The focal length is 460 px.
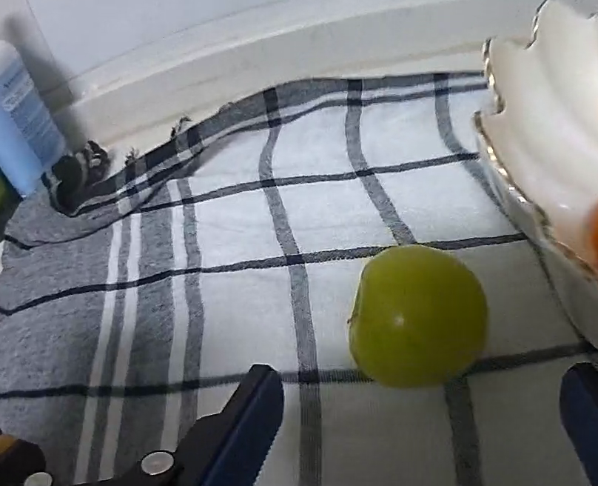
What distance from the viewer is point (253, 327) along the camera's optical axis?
19.7cm

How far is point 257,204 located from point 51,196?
15.3 cm

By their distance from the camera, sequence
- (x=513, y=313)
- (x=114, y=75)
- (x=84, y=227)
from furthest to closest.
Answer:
1. (x=114, y=75)
2. (x=84, y=227)
3. (x=513, y=313)

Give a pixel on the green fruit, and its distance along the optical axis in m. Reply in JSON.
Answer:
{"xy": [418, 315], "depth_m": 0.131}

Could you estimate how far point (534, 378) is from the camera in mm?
142

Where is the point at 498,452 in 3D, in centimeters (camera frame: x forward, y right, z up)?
(13.1, 6.3, -7.1)

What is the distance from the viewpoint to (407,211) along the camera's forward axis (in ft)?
0.70

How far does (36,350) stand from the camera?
230mm

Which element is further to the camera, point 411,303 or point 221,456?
point 411,303

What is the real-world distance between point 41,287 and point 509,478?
0.28 metres

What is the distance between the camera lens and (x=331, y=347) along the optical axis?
17.9cm

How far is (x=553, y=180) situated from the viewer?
0.17 m

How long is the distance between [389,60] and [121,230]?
0.724ft

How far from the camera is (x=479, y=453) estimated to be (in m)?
0.13

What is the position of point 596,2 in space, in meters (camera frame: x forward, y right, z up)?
(0.263, 0.218, 0.193)

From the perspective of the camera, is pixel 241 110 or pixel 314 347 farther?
pixel 241 110

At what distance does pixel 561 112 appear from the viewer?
18.8 cm

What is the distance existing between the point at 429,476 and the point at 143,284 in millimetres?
172
